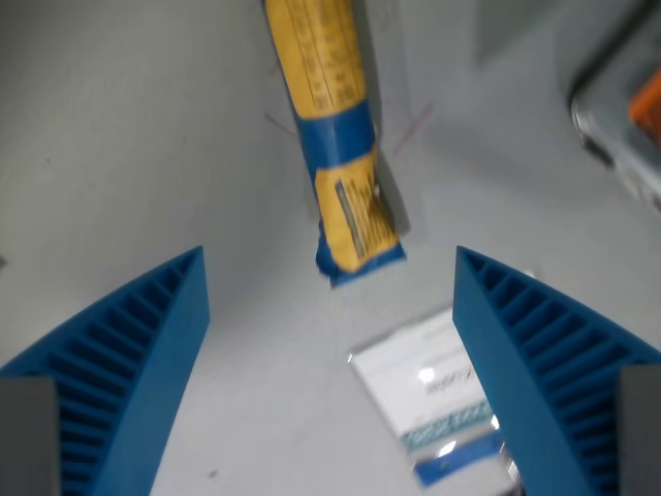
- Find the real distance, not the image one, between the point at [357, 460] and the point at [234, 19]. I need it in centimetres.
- About 24.2 centimetres.
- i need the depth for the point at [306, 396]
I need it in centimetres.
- About 34.0 centimetres.
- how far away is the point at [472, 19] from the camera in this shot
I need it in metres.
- About 0.264 metres.
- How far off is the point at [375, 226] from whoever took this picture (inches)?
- About 10.7 inches.
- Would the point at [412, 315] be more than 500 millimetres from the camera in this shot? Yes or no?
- No.
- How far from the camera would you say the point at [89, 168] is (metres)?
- About 0.289 metres.
